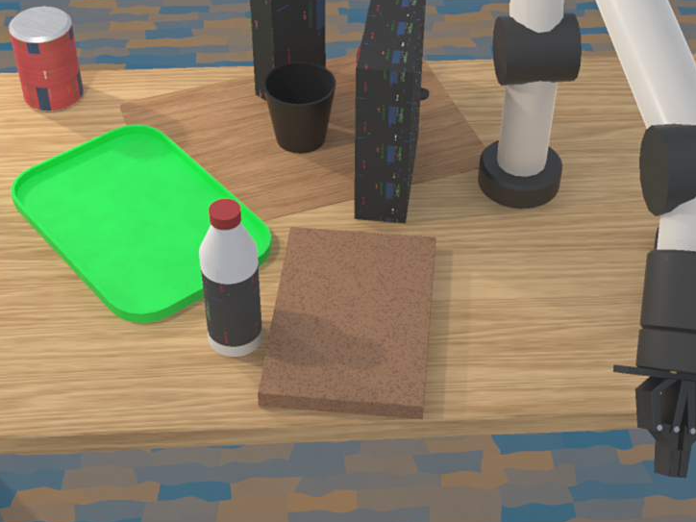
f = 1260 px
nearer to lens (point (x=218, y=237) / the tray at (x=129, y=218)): point (x=218, y=237)
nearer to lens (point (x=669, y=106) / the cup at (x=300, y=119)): point (x=669, y=106)
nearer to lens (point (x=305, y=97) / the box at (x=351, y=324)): the box at (x=351, y=324)
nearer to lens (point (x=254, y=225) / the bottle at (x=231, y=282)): the bottle at (x=231, y=282)
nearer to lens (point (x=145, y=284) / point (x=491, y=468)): point (x=145, y=284)
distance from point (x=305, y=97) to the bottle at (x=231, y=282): 0.4 metres
